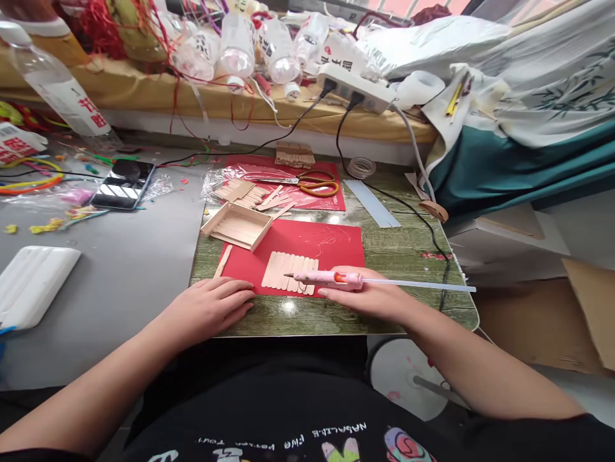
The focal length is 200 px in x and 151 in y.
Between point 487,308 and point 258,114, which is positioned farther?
point 487,308

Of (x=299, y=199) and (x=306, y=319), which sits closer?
(x=306, y=319)

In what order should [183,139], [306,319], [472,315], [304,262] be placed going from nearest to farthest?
[306,319]
[304,262]
[472,315]
[183,139]

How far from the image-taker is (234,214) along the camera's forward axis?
1.364 feet

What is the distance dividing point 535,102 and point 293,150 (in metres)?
0.583

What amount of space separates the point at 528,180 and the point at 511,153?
0.329 feet

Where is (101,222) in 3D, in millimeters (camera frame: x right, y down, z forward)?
(-392, -21, 355)

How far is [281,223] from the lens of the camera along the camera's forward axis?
0.448 meters

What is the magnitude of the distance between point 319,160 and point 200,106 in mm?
316

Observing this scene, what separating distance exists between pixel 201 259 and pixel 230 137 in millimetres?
432

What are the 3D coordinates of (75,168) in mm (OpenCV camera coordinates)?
(-483, -171, 390)

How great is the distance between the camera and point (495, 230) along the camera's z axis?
694 millimetres

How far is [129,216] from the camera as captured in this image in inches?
14.69

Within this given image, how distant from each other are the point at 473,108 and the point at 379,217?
42.7cm

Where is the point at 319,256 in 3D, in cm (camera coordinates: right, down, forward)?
(2.3, 7.0, 42.2)

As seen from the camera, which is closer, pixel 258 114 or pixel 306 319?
pixel 306 319

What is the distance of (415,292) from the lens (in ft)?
1.446

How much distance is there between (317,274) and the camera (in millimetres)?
297

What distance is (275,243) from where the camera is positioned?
41.5cm

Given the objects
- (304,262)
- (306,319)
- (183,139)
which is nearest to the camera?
(306,319)

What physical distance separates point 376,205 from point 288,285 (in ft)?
1.147

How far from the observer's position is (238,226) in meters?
0.402

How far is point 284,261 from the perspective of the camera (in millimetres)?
398
